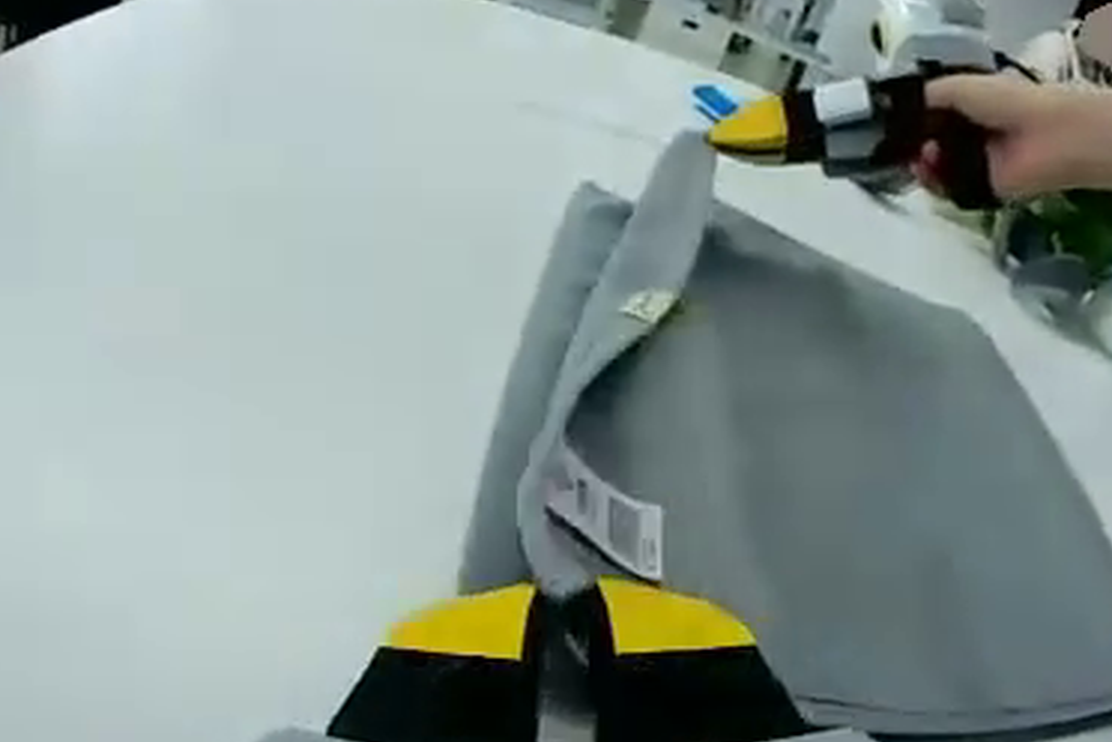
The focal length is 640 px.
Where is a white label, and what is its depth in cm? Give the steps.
Pixel: (623, 525)
Edge pixels: (549, 478), (663, 550)
Size in the image = sqrt((663 - 549)^2 + (550 - 478)^2) = 135 px
Physical size ≈ 4.2 cm
Depth = focal length * physical size / size in the image = 640 * 4.2 / 135 = 19.9 cm
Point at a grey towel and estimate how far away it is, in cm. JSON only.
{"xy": [841, 465], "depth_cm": 25.1}
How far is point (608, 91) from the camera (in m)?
0.699
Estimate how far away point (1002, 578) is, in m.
0.221
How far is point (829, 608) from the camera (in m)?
0.186
